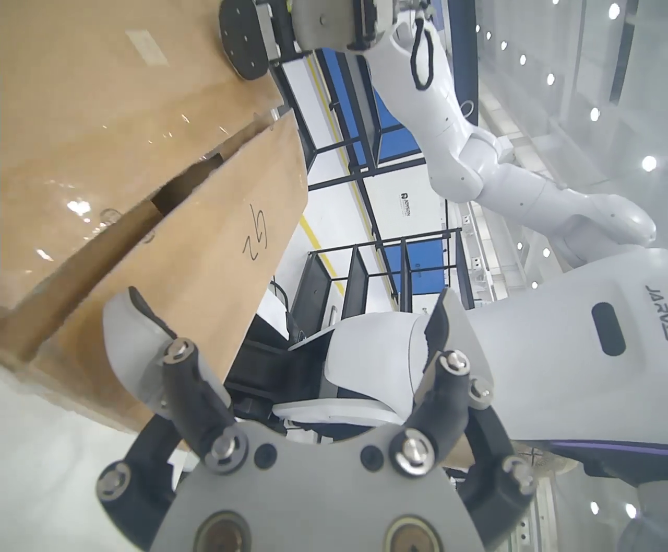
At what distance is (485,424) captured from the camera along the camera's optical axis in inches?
2.86

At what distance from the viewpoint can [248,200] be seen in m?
0.22

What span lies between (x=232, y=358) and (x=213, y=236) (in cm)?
9.3

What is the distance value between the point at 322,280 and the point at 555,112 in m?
5.14

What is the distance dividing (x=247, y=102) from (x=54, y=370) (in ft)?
0.79

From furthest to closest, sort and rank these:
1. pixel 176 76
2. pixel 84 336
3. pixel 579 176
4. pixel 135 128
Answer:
pixel 579 176
pixel 176 76
pixel 135 128
pixel 84 336

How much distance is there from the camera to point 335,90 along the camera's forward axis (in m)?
2.62

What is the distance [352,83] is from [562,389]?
2.894 feet

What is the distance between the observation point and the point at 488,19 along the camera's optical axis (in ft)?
14.60

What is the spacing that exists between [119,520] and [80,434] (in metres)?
0.26

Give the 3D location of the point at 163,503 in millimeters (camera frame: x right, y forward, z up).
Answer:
(-42, 63, -60)

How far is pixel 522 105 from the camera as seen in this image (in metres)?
4.46

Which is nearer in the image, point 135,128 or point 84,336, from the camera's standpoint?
point 84,336

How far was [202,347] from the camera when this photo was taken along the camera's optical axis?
0.16 metres

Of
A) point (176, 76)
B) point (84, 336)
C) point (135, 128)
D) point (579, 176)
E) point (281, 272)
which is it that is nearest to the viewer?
point (84, 336)

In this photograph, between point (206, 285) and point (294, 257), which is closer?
point (206, 285)

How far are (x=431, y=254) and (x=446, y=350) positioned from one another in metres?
3.81

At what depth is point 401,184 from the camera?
305.6 centimetres

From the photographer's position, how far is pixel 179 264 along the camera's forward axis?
153 millimetres

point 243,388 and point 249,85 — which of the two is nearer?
point 249,85

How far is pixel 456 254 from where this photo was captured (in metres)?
1.52

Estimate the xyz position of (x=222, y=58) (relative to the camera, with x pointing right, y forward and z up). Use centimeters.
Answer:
(-7.9, 19.4, 18.1)

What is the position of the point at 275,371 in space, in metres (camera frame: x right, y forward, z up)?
(-0.145, 0.820, -0.300)
